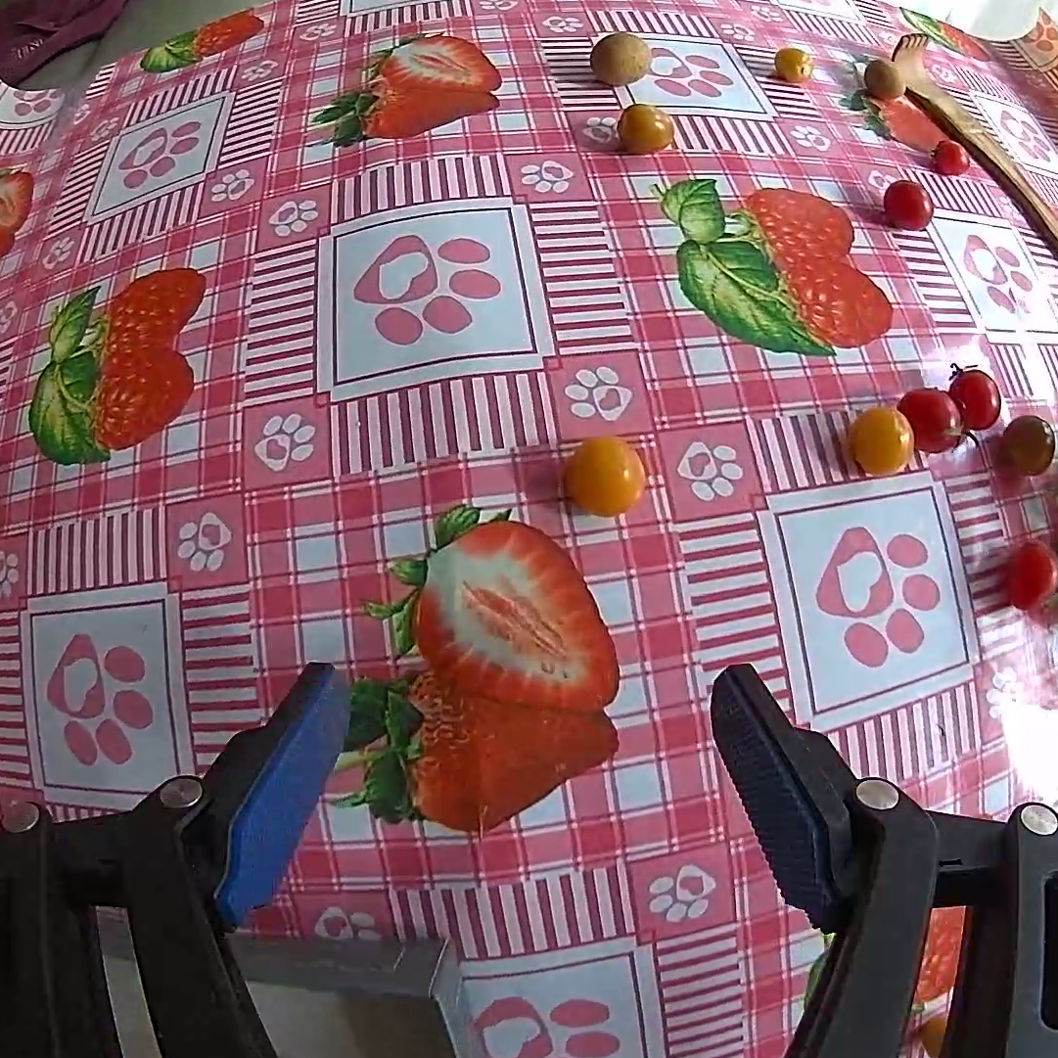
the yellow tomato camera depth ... 6.1 inches
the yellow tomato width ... 0.9 inches
